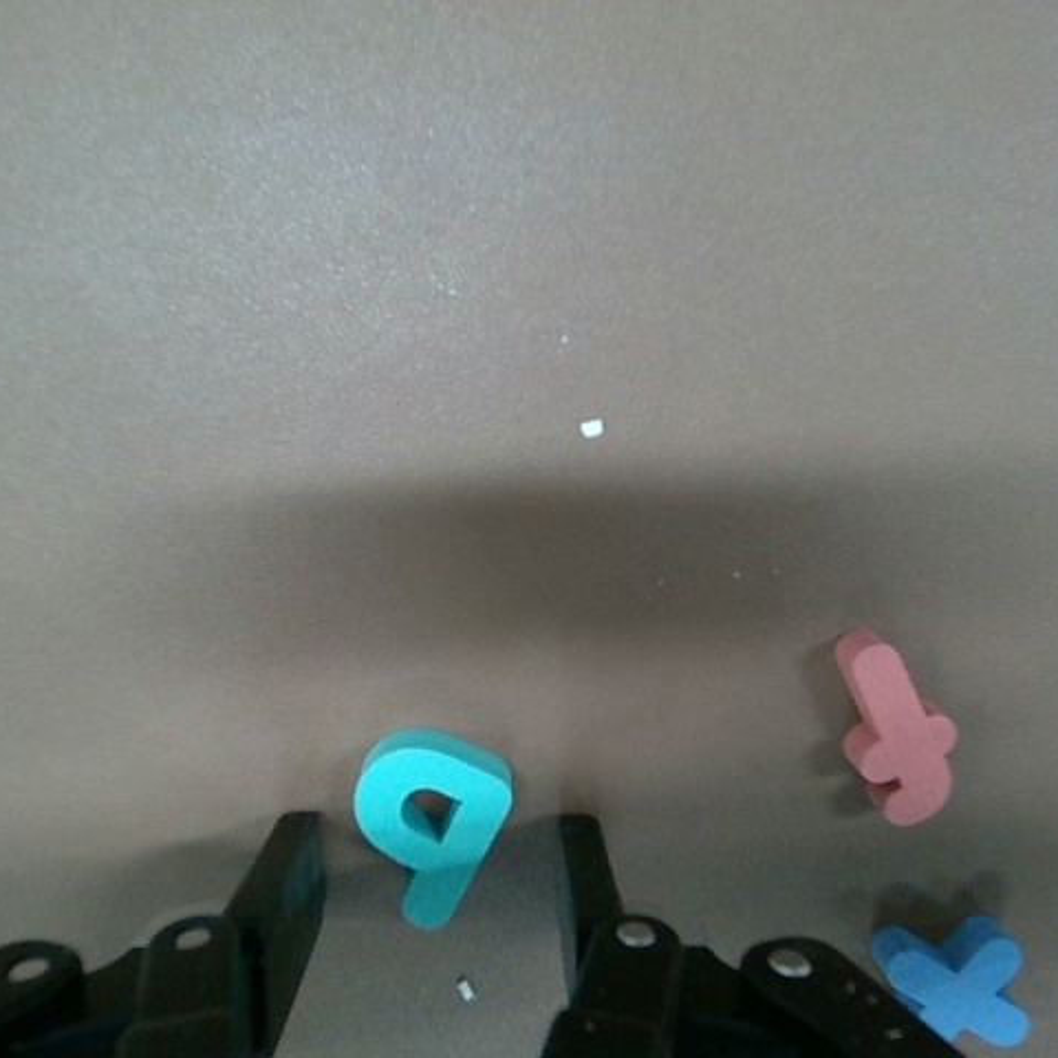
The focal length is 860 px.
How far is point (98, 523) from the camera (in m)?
0.144
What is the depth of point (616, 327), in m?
0.139
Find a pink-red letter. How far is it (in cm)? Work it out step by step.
Position in the image: (893, 730)
Opposite edges: (839, 640), (941, 808)
Size in the image = sqrt((941 - 839)^2 + (808 - 640)^2) = 197 px
Physical size ≈ 3.4 cm
Distance from the camera = focal length * physical size / size in the image = 860 * 3.4 / 197 = 14.8 cm
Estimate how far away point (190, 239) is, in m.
0.136
